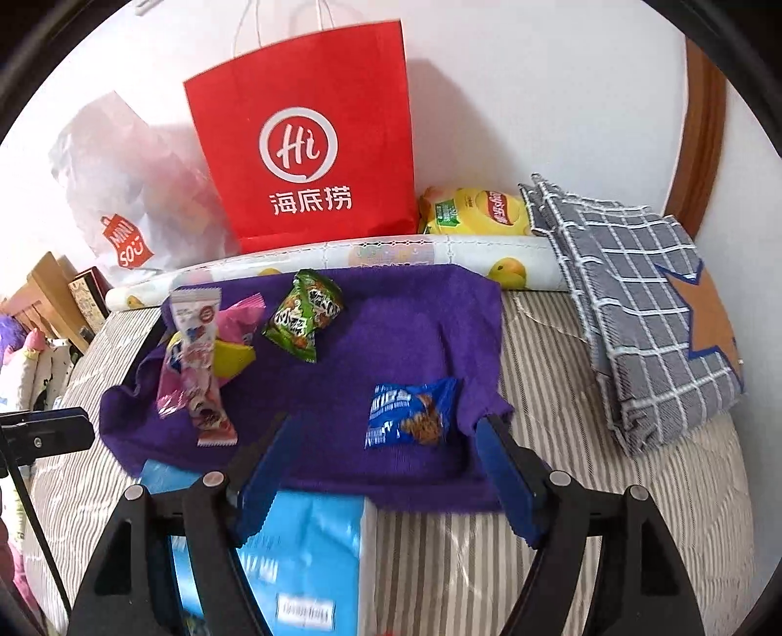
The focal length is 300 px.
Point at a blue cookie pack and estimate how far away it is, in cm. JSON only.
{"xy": [411, 414], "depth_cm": 19.5}
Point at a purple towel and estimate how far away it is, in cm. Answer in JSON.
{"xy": [406, 318], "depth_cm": 27.4}
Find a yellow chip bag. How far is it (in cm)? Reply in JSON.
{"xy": [479, 213], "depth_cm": 33.1}
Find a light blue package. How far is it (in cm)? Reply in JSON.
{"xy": [303, 553], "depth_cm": 10.7}
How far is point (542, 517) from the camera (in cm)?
6.1
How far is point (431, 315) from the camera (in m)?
0.270
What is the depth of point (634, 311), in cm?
21.1
